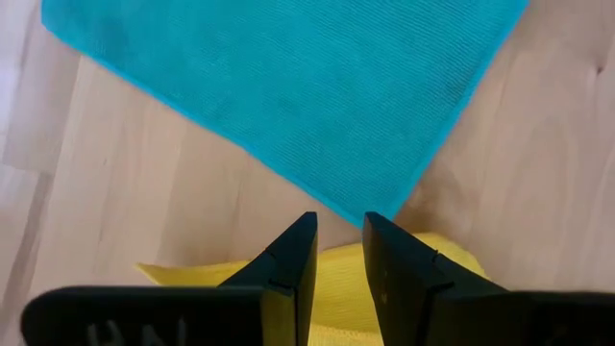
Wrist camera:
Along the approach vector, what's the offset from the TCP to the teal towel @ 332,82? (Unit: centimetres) 10.0 centimetres.
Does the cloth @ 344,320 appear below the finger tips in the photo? Yep.
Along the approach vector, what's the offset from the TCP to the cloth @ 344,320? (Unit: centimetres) 4.1 centimetres.
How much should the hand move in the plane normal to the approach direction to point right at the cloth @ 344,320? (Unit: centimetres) Right: 0.9 centimetres, down: 8.2 centimetres.
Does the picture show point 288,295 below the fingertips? Yep.
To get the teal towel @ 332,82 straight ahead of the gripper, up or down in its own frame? Up.
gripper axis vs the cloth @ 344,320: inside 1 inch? Nope
